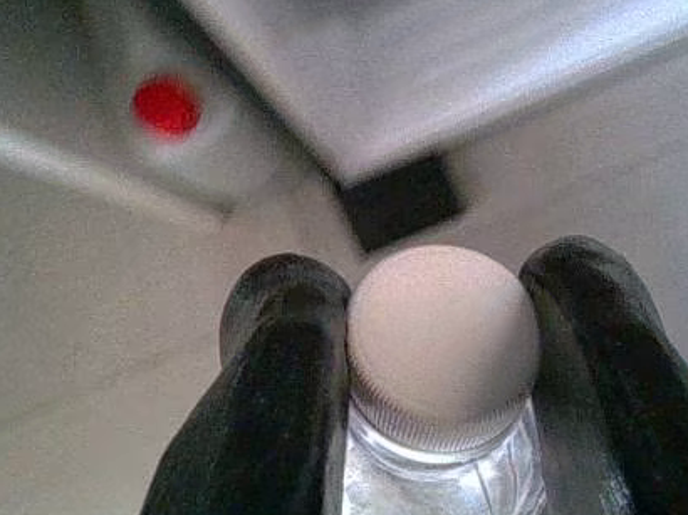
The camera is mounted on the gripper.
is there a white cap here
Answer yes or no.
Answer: yes
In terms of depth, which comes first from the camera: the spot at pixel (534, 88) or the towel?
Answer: no towel in view
